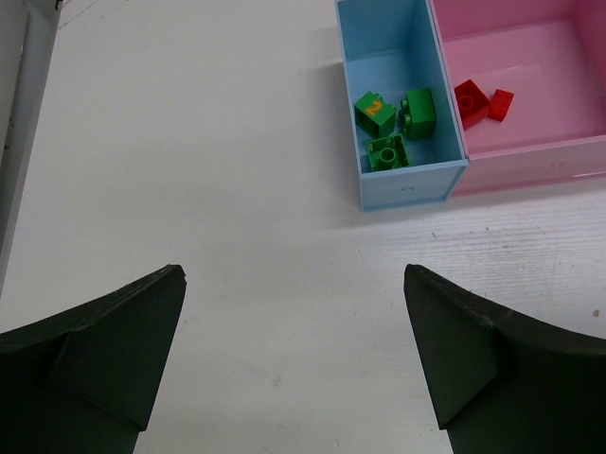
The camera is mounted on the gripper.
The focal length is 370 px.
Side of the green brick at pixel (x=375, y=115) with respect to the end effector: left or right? Right.
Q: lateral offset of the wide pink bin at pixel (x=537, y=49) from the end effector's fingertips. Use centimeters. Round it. Right by 22 cm.
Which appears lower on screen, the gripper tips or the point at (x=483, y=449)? The point at (x=483, y=449).
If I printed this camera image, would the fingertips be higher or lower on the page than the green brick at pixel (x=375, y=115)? Lower.
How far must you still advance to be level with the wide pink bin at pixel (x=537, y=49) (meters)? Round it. 0.27 m.
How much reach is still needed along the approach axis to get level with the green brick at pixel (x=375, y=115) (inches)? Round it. 8 in.
